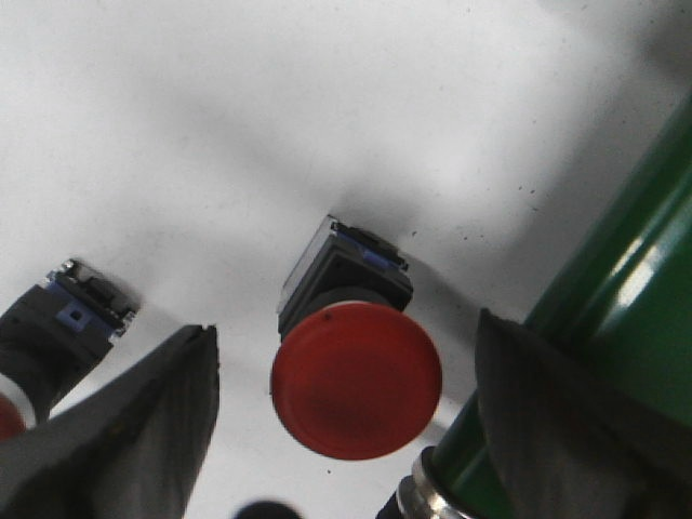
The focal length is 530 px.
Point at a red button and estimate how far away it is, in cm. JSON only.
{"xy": [357, 373], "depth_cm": 11.5}
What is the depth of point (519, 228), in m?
0.190
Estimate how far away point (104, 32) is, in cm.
16.3
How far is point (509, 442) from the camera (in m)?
0.105
